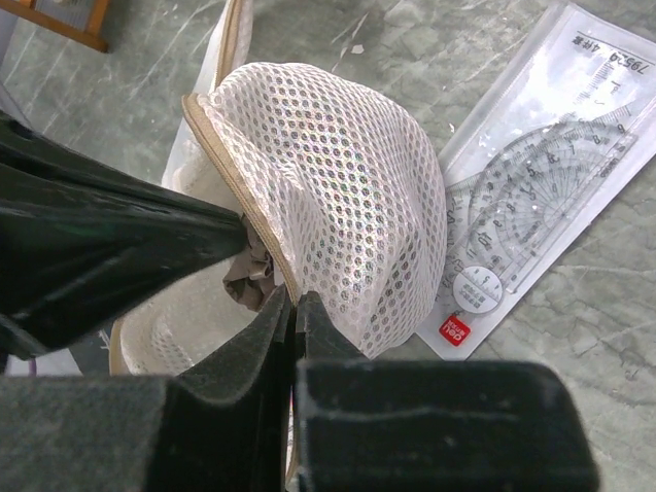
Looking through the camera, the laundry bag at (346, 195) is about 16.8 cm away.
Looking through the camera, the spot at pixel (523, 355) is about 22.2 cm away.
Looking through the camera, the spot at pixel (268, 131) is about 16.7 cm away.
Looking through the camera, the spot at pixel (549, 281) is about 21.8 cm away.
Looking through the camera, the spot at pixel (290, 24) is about 31.6 cm away.
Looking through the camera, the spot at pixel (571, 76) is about 21.7 cm away.
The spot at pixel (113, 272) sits 15.1 cm from the camera.
